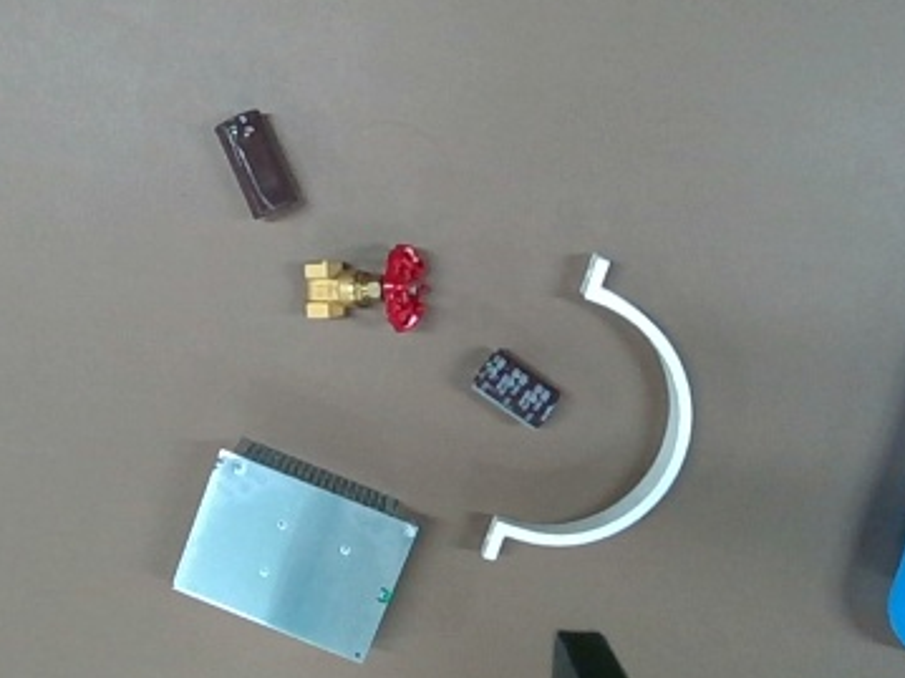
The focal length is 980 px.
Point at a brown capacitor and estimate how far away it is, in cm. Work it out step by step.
Position in the image: (248, 134)
Endpoints: (238, 114), (279, 211)
Size in the image = sqrt((279 - 238)^2 + (211 - 114)^2) = 105 px
True size: about 6.3 cm
Distance = focal length * true size / size in the image = 980 * 6.3 / 105 = 58.8 cm
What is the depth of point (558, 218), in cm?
59.4
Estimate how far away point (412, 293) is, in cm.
57.7
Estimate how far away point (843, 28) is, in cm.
56.2
